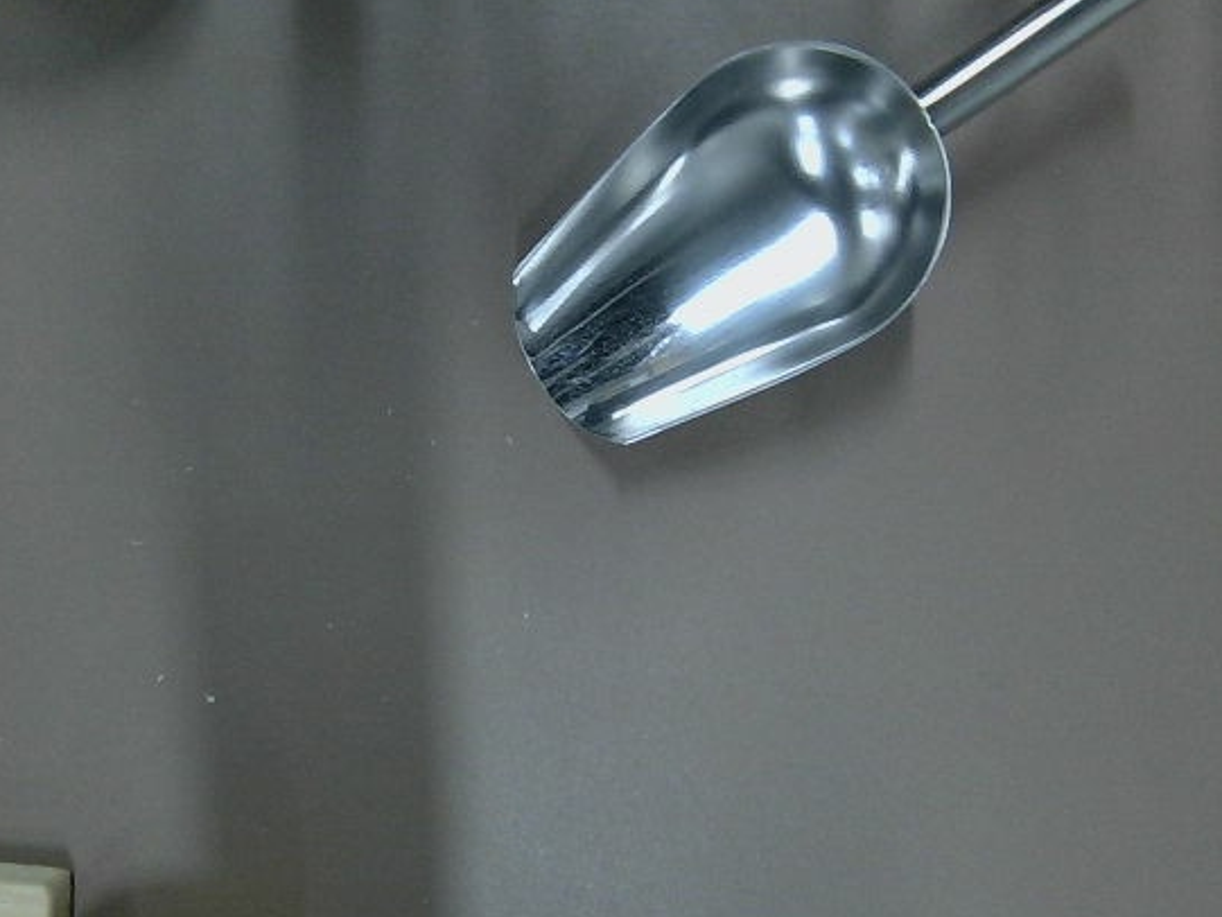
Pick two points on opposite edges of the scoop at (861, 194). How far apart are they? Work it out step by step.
Actual span ≈ 9.2 cm
Opposite edges: (728, 61), (934, 267)
Span in pixels = √((934 - 728)² + (267 - 61)²) = 291 px
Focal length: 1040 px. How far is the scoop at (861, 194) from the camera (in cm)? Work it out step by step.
Depth = focal length × actual span / span in pixels = 1040 × 9.2 / 291 = 32.9 cm
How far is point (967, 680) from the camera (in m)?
0.38
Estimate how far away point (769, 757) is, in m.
0.38
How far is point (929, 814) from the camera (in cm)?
37.9
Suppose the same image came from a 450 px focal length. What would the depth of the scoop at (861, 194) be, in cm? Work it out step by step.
Depth = focal length × actual span / span in pixels = 450 × 9.2 / 291 = 14.2 cm
